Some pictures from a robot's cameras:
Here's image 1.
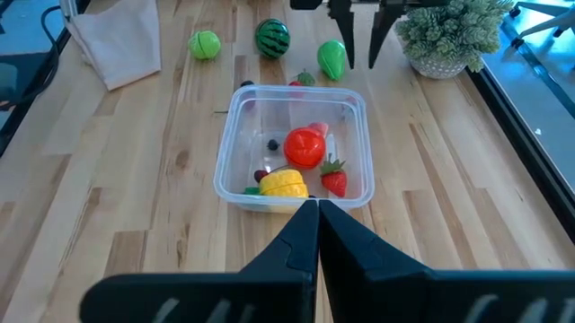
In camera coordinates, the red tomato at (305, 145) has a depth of 0.37 meters.
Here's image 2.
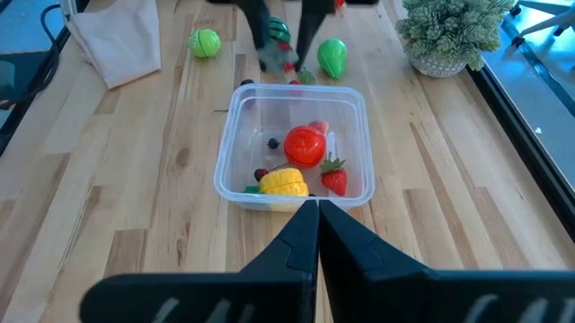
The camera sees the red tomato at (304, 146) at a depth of 0.37 meters.
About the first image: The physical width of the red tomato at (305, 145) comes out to 0.05 meters.
